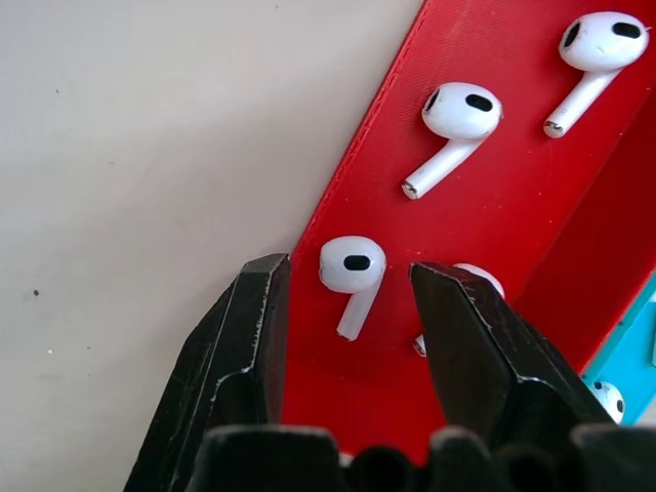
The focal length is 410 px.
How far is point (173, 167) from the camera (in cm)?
10.2
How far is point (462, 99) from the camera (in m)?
0.098
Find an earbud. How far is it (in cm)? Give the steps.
Position in the image: (605, 41)
Edges: (559, 45), (605, 89)
Size in the image = sqrt((605 - 559)**2 + (89 - 45)**2) = 64 px
Actual size ~ 1.7 cm
Depth = focal length * actual size / size in the image = 410 * 1.7 / 64 = 10.9 cm
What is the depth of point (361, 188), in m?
0.110
